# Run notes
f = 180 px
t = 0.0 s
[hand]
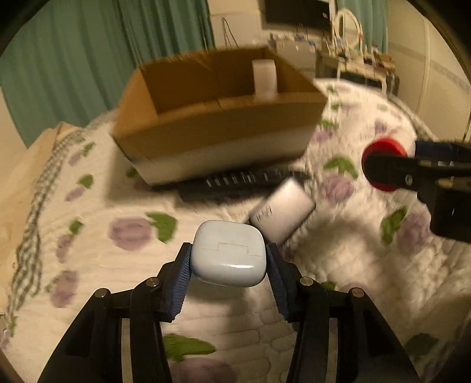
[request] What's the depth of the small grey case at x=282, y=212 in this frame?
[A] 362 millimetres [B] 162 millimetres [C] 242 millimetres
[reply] B
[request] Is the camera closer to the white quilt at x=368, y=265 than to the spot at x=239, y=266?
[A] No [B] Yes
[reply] A
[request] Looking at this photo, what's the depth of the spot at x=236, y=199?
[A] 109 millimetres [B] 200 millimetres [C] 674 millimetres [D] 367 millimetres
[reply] B
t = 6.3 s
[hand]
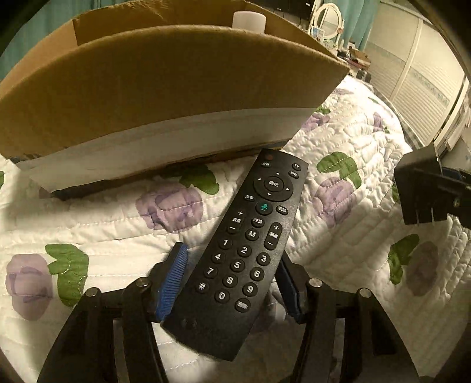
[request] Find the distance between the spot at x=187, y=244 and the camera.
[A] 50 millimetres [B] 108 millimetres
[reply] B
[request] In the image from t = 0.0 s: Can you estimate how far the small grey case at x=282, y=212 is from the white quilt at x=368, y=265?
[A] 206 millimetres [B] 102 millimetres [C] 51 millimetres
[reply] B
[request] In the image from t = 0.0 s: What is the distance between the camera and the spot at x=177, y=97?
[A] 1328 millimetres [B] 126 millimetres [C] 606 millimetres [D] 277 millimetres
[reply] D
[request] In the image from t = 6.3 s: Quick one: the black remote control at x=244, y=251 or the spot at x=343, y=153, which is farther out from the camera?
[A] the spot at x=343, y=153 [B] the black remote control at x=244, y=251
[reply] A
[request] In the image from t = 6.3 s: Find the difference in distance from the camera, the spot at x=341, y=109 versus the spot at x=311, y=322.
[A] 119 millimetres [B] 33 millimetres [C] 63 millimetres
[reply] A
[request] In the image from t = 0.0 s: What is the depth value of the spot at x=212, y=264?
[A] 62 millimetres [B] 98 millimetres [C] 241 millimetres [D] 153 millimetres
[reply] B
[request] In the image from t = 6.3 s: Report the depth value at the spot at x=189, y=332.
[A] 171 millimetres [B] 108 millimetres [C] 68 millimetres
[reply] C
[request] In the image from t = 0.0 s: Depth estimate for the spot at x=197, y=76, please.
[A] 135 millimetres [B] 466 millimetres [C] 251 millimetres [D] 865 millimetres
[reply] C
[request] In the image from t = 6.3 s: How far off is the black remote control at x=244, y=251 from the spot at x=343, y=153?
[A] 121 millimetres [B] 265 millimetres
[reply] A
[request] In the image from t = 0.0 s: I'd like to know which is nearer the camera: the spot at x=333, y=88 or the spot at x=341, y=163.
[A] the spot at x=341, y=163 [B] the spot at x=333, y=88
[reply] A
